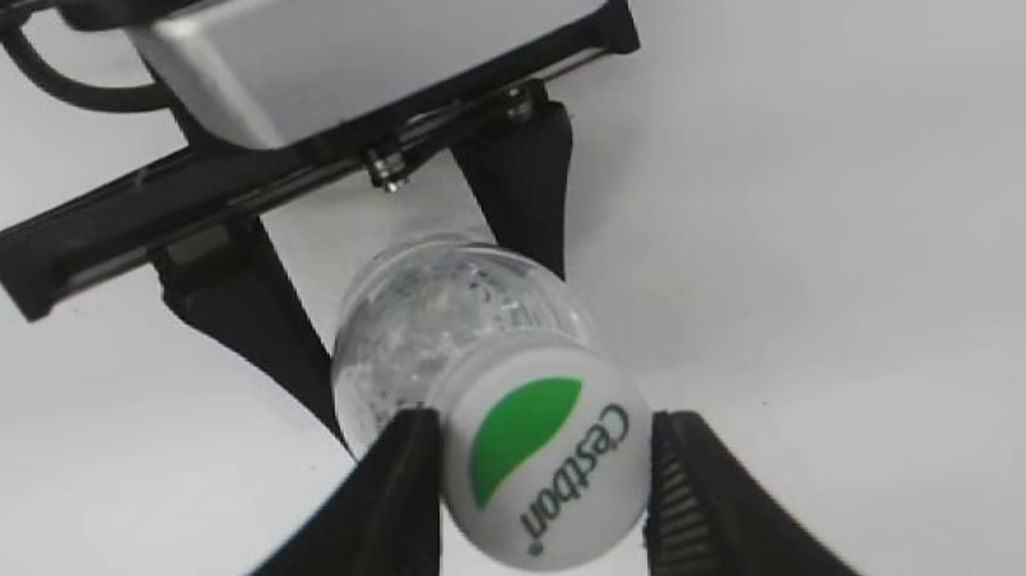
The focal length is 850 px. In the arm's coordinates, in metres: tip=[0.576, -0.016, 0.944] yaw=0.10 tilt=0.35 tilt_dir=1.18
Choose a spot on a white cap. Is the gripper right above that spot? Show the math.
White cap: at (545, 473)
Where the gripper would land: (548, 478)
Error right in the picture ~ -0.003 m
Error up in the picture ~ 0.004 m
Picture right, in the arm's axes = (cos(yaw), sin(yaw)) = (cos(0.10), sin(0.10)) = (0.995, 0.100)
Picture up, in the arm's axes = (-sin(yaw), cos(yaw)) = (-0.100, 0.995)
Move = error right * picture right + error up * picture up = -0.003 * (0.995, 0.100) + 0.004 * (-0.100, 0.995) = (-0.003, 0.004) m
New position = tip + move = (0.576, -0.016) + (-0.003, 0.004) = (0.573, -0.012) m
Distance to move = sqrt((-0.003)**2 + 0.004**2) = 0.005 m
Lined up (within 0.02 m)? 0.005 < 0.02, so yes
